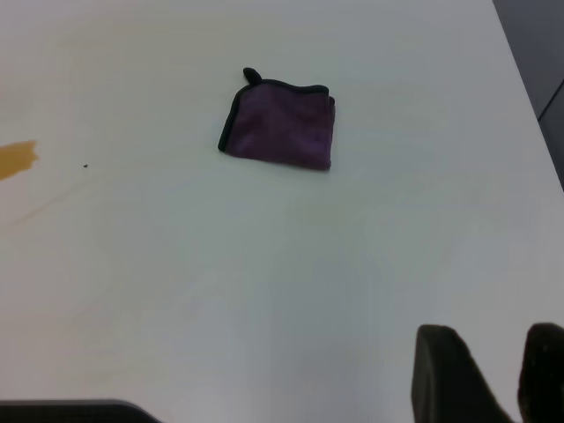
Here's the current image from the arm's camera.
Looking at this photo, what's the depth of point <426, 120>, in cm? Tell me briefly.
Somewhere near 63.4 centimeters.
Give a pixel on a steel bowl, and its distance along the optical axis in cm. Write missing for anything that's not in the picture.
missing
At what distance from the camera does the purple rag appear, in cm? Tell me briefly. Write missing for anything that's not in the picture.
Approximately 59.0 centimeters.
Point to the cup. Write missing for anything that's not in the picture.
missing
